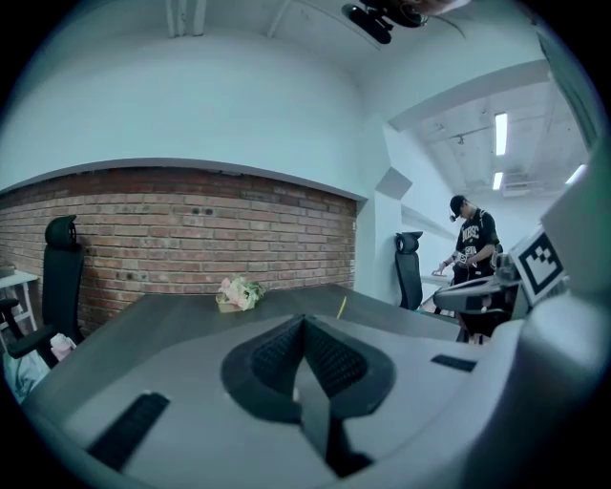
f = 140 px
[request] What's the range from the camera to the spot at [208, 228] (centimetres)?
[reply] 66.5
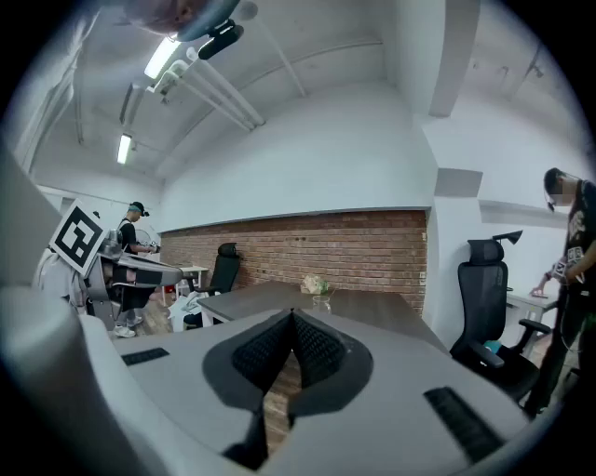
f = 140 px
[request] What's the range from the camera to the spot at [220, 297] (centimetres)?
[reply] 79.9
